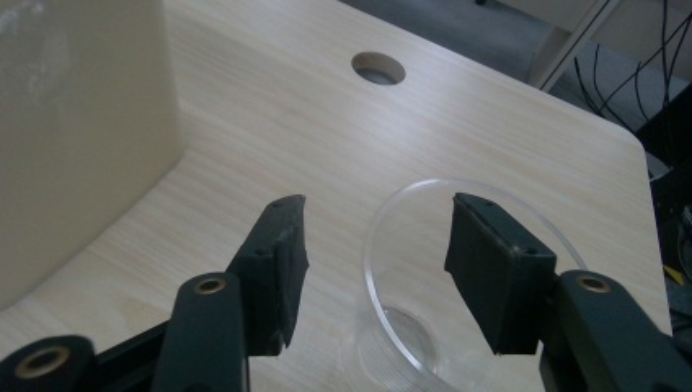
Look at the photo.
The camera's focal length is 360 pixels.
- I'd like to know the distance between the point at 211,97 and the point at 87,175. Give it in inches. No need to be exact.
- It's about 5 inches.
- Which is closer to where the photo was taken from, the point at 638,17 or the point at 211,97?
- The point at 211,97 is the nearer one.
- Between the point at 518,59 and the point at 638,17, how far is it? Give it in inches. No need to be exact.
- Around 21 inches.
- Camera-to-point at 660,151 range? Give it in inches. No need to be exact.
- The depth is 47 inches.
